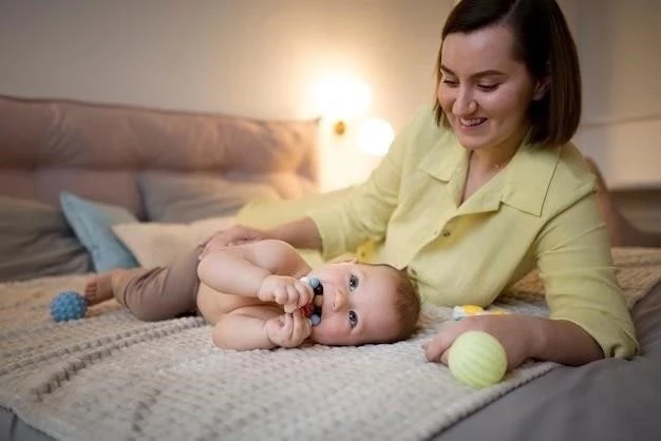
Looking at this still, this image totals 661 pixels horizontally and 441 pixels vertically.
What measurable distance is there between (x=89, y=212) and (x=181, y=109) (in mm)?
833

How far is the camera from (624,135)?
3.26 m

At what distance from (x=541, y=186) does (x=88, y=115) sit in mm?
1601

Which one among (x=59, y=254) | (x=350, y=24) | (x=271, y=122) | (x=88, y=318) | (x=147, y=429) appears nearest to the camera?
(x=147, y=429)

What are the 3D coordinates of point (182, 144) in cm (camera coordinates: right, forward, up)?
(-56, 236, 29)

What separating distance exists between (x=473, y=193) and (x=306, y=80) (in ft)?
6.51

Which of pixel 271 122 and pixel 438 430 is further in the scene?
pixel 271 122

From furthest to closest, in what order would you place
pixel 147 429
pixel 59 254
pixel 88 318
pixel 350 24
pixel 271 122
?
pixel 350 24 → pixel 271 122 → pixel 59 254 → pixel 88 318 → pixel 147 429

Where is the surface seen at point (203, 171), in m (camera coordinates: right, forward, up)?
(-0.50, 2.47, 0.19)

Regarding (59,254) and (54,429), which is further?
(59,254)

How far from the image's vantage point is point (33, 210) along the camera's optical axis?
190 centimetres

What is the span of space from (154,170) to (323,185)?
1.02 metres

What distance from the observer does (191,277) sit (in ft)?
4.22

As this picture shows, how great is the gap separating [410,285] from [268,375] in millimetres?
357

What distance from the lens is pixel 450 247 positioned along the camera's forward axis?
1.26m

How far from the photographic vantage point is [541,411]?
75 centimetres

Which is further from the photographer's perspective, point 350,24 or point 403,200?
point 350,24

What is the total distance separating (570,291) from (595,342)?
0.36 ft

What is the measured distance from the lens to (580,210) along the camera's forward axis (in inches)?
44.7

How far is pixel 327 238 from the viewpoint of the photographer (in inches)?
58.9

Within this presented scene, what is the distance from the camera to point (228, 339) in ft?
3.32

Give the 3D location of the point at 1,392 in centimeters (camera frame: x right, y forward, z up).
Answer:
(-45, 85, -23)

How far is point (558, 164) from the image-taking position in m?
1.19
